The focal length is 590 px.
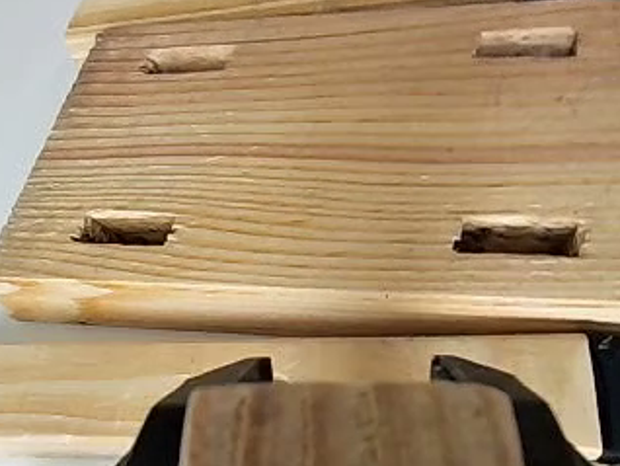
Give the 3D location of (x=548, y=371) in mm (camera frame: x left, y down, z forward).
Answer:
(-63, 36, 150)

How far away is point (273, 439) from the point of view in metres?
0.059

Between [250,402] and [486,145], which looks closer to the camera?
[250,402]

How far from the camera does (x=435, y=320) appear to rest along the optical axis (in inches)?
6.48

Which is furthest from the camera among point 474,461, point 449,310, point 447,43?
point 447,43

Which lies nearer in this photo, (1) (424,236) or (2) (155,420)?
(2) (155,420)

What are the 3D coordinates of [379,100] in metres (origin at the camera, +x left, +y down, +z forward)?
(-0.025, -0.045, 0.217)

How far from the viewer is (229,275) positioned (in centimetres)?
18.3

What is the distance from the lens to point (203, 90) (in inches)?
9.29

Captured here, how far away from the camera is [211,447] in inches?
2.32

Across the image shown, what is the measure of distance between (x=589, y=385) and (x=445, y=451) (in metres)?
0.109

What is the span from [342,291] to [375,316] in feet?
0.040

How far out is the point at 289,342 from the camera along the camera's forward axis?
17.2 cm

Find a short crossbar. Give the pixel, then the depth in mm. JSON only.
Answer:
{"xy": [351, 451], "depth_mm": 57}

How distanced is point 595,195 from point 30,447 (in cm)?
18.7

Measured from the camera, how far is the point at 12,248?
0.207 m

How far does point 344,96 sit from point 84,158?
0.315 feet

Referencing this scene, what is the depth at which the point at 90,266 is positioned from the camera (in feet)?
0.646
